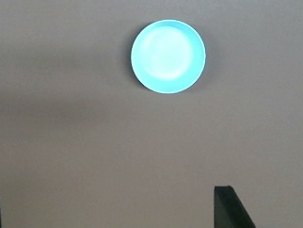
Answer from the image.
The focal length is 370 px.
[request] Check whether the width of the blue bowl at <167, 56> is under 60 mm. Yes or no?
[reply] No
